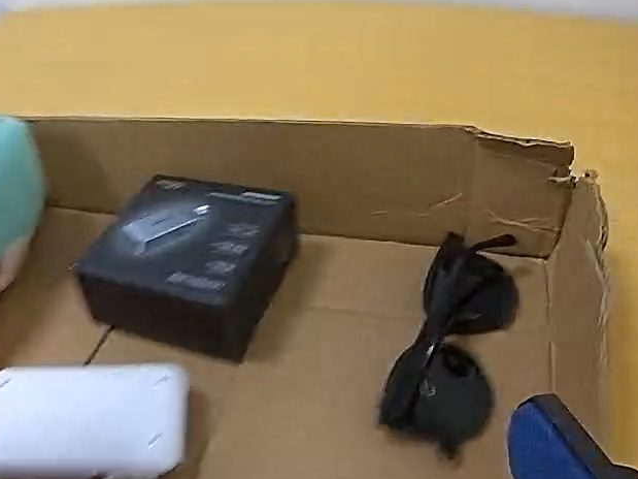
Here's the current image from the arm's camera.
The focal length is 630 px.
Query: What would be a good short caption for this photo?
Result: Assorted items in a cardboard box
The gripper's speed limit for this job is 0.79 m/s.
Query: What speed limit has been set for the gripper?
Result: The gripper's speed limit is 0.79 m/s.
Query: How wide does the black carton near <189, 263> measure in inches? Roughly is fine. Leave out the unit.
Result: 5
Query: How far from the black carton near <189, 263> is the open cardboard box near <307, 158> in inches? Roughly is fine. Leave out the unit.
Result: 5
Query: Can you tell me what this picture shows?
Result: An open cardboard box on a yellowish surface holds a black printed box, a pair of dark sunglasses, a white rounded object and parts of a few other items.
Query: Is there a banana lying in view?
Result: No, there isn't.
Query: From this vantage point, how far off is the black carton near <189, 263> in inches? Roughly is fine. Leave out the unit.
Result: 15
